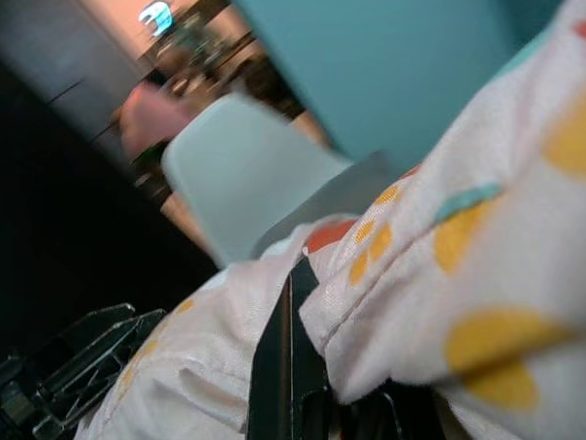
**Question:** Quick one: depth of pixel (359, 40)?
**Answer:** 829 millimeters

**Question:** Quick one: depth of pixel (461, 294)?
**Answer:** 62 millimeters

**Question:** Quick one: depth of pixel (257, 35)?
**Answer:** 877 millimeters

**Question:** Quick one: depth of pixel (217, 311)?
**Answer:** 129 millimeters

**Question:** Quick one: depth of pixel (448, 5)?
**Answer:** 786 millimeters

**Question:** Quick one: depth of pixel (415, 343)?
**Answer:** 64 millimeters

